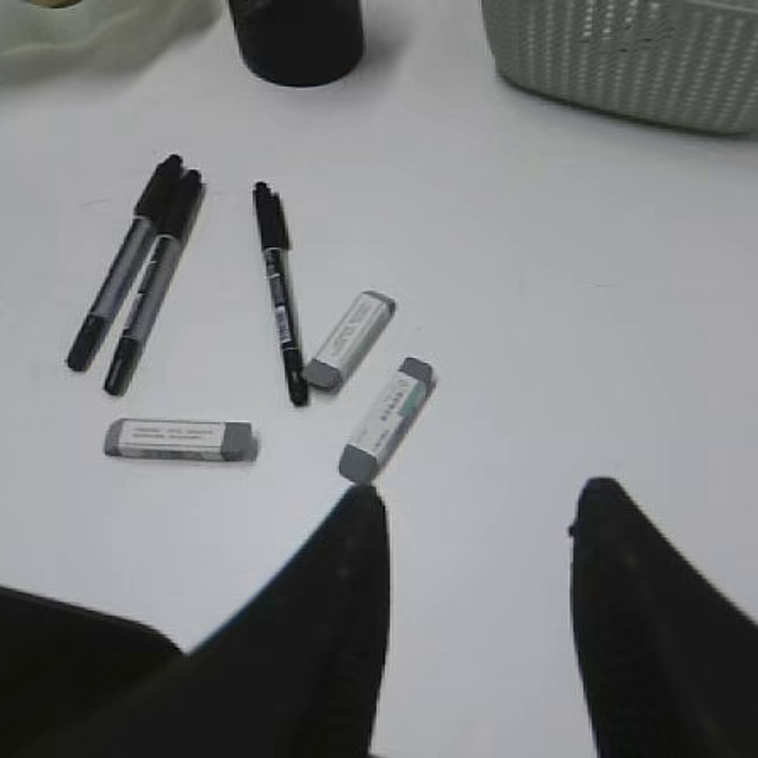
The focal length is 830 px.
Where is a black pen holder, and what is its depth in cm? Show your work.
Position in the image: (300, 43)
Edge pixels: (239, 43), (363, 43)
Size in the image = 363 − 239 = 124 px
Actual size ≈ 6.9 cm
Distance from the camera = focal length × actual size ÷ size in the image = 830 × 6.9 ÷ 124 = 46.2 cm
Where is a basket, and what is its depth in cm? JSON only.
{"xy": [685, 63], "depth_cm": 43.7}
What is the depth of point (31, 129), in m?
0.454
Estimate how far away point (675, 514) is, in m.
0.354
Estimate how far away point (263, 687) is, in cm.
7.1
